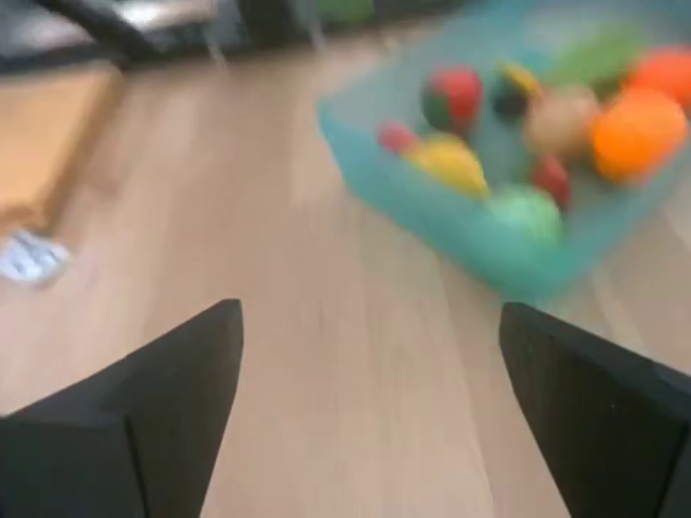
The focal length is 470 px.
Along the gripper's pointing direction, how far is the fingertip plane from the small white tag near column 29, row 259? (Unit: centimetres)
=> 22.8 centimetres
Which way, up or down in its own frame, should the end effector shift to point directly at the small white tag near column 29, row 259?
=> Down
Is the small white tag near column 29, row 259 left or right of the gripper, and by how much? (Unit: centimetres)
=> Left: 23.4 centimetres
